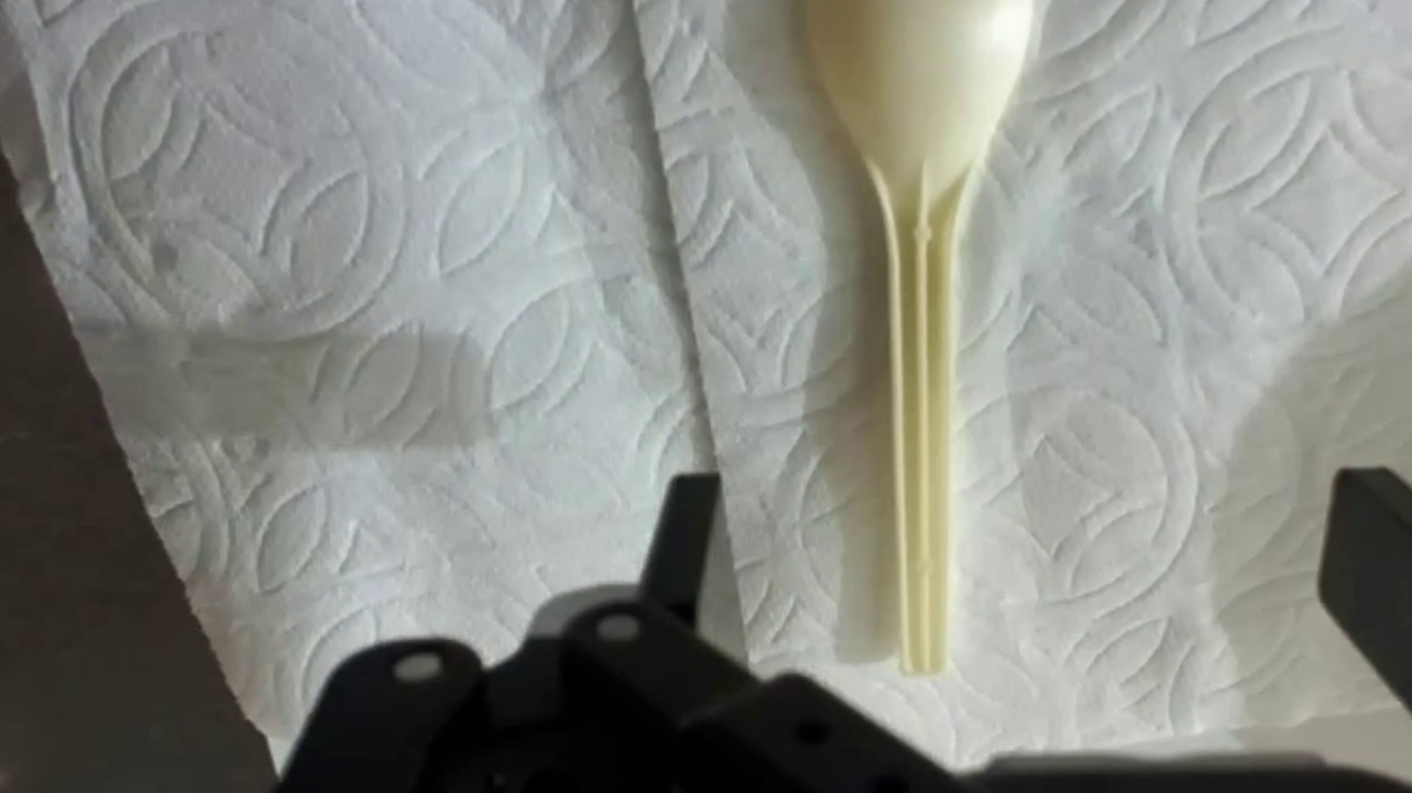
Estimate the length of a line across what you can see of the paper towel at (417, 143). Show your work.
Physical span ≈ 11.2 cm
Edges: (60, 290), (636, 54)
Span in the image = √((636 − 60)² + (290 − 54)²) = 622 px
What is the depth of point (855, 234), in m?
0.197
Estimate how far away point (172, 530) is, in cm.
21.6
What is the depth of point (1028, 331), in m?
0.205
